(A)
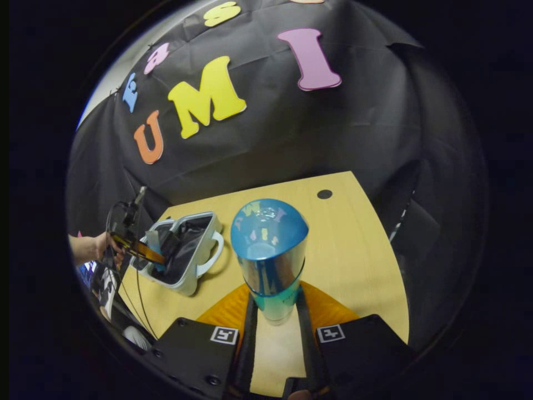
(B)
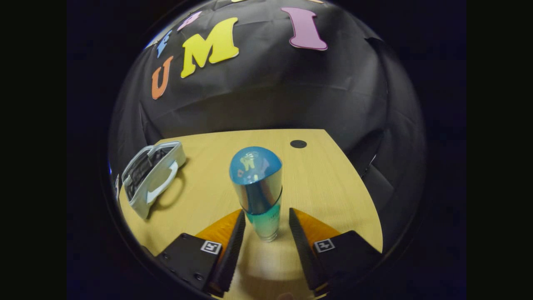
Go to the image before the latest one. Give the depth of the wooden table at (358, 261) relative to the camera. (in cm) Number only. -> 32.7
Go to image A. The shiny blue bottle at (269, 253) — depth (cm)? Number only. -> 6.9
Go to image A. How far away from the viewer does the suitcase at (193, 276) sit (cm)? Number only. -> 36.4
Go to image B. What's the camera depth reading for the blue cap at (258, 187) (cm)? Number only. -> 7.7
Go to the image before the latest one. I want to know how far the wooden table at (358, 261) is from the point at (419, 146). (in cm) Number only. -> 61.6
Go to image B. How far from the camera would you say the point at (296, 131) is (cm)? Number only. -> 51.5
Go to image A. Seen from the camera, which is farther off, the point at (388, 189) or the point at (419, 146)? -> point at (388, 189)
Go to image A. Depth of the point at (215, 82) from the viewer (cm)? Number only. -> 51.3
